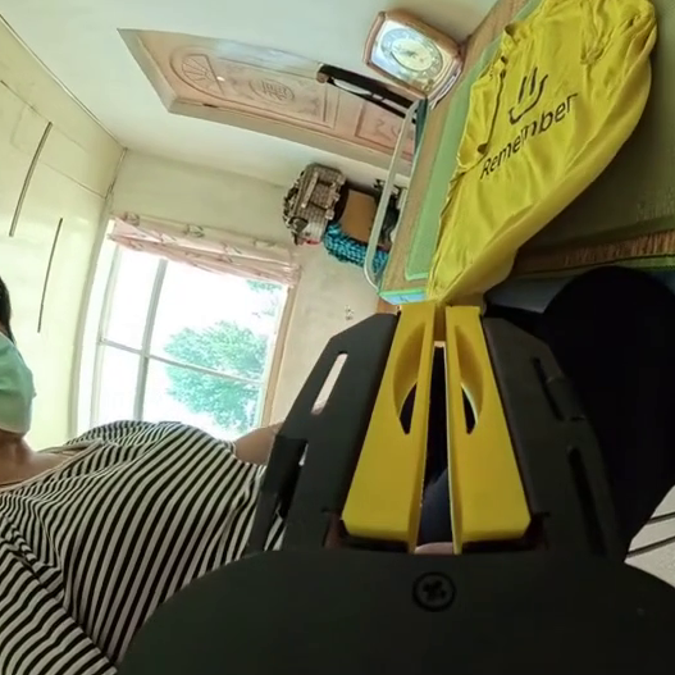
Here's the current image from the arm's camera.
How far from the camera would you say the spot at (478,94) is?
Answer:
0.766 m
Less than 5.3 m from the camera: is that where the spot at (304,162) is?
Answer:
yes
